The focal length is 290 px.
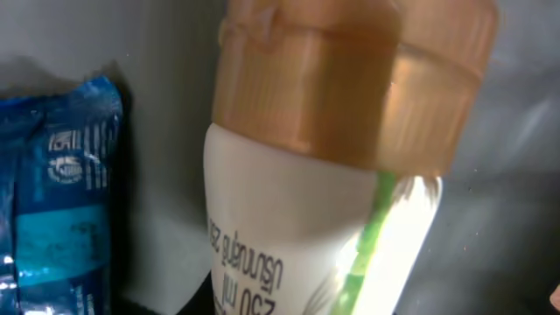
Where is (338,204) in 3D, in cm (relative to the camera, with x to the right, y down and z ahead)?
(1.3, 1.0, 6.5)

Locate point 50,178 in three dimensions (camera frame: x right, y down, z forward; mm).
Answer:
(-81, 7, 99)

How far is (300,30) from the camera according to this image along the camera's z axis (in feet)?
0.228

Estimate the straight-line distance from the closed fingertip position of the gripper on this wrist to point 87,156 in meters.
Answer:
0.078

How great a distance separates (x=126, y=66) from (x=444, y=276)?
13.9 cm

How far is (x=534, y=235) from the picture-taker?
3.34 inches

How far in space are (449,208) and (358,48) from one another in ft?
0.204

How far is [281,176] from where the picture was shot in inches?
2.59

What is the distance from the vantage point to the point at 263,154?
6.8cm

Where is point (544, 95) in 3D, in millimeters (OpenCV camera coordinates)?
(73, -17, 78)

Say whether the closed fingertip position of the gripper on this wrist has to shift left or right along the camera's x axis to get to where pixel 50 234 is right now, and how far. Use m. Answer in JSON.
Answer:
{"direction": "left", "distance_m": 0.081}

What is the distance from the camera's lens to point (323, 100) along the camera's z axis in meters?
0.070

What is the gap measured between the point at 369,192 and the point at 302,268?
0.023 metres

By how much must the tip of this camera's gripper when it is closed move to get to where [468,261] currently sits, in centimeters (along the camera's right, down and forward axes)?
(6.4, 0.1, 0.0)

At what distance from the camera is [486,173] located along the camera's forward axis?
3.44 inches

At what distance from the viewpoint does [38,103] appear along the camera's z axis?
0.347 ft

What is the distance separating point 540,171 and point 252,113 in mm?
86

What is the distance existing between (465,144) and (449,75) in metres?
0.023

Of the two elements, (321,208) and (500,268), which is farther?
(500,268)

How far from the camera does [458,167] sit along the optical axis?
8.9 cm

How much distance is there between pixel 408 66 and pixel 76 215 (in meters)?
0.119

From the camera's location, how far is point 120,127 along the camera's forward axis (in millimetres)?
109

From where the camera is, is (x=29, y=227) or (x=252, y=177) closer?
(x=252, y=177)

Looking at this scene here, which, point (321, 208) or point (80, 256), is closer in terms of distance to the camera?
point (321, 208)

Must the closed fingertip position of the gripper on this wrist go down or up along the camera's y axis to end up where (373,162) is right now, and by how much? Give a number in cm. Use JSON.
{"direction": "up", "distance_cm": 3.3}
